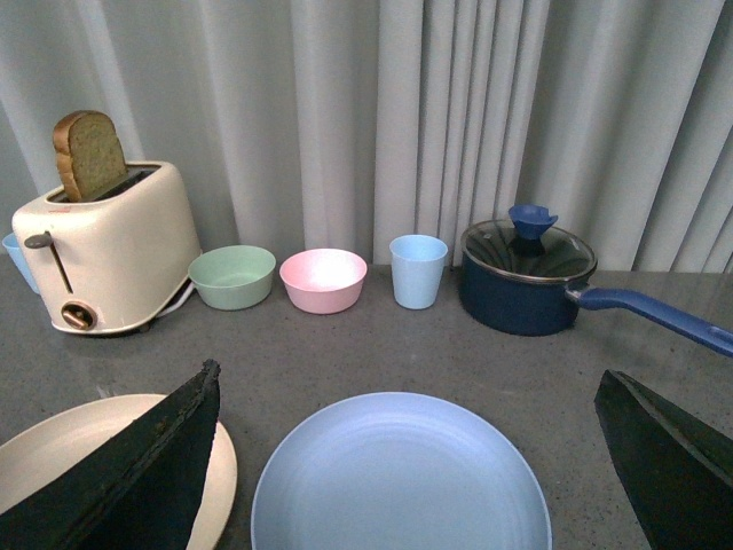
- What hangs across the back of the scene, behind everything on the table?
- A light grey curtain
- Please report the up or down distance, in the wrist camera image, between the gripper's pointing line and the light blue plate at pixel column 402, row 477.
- Down by 27.0 cm
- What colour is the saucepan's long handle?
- Blue
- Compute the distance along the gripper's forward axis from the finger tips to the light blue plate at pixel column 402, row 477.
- 17.6 cm
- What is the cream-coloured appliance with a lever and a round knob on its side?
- A toaster
